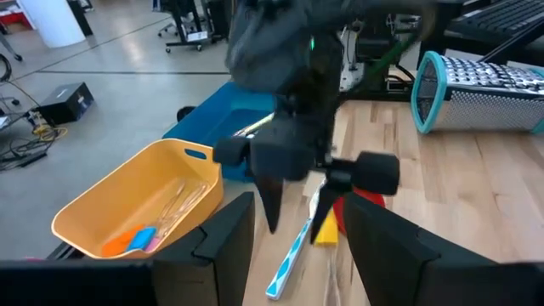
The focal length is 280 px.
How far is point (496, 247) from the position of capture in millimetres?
321

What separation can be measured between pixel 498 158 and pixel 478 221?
0.501 ft

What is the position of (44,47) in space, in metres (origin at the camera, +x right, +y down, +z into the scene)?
(-4.237, -2.000, 5.022)

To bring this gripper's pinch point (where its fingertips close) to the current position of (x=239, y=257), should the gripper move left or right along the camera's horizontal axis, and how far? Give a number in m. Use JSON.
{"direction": "left", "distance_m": 0.020}

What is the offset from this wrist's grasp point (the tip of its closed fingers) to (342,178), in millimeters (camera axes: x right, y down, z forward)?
(51, 1, 139)

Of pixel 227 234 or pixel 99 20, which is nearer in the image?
pixel 227 234

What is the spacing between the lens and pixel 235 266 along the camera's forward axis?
0.076 meters

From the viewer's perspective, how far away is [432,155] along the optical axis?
0.462m

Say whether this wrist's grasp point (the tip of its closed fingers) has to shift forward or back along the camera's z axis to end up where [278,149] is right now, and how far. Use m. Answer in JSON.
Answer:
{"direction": "forward", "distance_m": 0.098}

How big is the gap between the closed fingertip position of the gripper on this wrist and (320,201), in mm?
166

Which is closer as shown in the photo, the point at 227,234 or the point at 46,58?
the point at 227,234

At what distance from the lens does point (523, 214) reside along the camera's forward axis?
1.153ft

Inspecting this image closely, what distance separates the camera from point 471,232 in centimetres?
34.1

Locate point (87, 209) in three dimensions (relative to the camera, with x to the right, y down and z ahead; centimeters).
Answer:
(-25.6, 7.4, 37.2)

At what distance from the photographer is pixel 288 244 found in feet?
1.182

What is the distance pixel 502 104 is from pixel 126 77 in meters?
3.967

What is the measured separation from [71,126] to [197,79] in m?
1.352

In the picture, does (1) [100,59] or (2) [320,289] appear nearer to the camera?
(2) [320,289]

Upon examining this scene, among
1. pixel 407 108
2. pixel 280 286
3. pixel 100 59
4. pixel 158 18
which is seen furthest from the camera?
pixel 158 18

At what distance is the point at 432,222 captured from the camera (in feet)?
1.181

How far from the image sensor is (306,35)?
0.178 m

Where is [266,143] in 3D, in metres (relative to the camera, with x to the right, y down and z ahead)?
(-0.006, -0.009, 0.211)

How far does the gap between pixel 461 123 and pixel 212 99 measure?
0.485 m

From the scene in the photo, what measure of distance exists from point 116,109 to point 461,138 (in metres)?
3.096

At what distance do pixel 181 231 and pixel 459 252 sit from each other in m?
0.342

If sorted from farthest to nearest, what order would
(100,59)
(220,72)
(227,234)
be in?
(100,59) → (220,72) → (227,234)

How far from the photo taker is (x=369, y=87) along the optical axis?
2.058 ft
